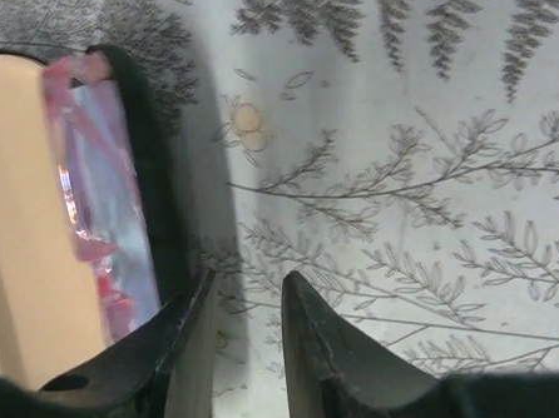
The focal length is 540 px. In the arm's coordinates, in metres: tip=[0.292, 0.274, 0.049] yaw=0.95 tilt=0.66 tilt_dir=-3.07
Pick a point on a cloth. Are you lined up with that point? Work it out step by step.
Cloth: at (465, 84)
Going straight down, the gripper lands at: (303, 227)
Error right in the picture ~ 0.045 m
Error up in the picture ~ 0.051 m
Picture right, in the arm's axes = (cos(yaw), sin(yaw)) = (cos(0.95), sin(0.95)) = (0.582, 0.813)
Picture up, in the arm's axes = (-sin(yaw), cos(yaw)) = (-0.813, 0.582)
Move = error right * picture right + error up * picture up = 0.045 * (0.582, 0.813) + 0.051 * (-0.813, 0.582) = (-0.015, 0.066) m
New position = tip + move = (0.292, 0.274) + (-0.015, 0.066) = (0.277, 0.340) m
Length of the move = sqrt((-0.015)**2 + 0.066**2) = 0.068 m
Lined up (within 0.02 m)? 0.068 >= 0.02, so no
